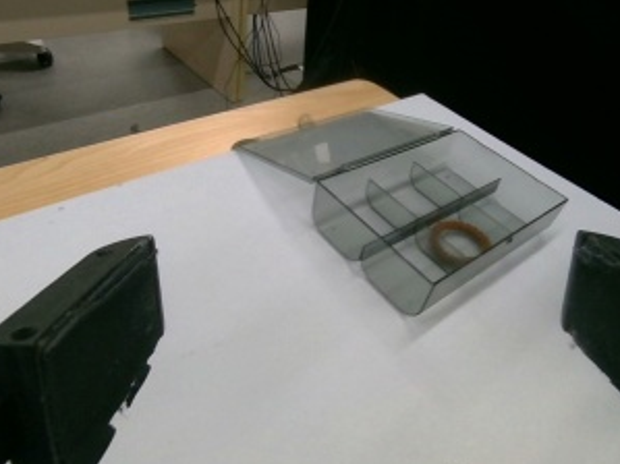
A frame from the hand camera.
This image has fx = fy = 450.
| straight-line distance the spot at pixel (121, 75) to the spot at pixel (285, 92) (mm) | 638 |
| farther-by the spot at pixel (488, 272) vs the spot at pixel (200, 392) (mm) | 104 |
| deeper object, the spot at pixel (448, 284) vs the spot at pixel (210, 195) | spot at pixel (210, 195) |
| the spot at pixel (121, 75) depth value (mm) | 1715 |
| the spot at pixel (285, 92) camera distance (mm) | 1677 |
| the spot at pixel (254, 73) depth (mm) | 1663 |
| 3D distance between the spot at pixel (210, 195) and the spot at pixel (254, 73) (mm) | 1406 |
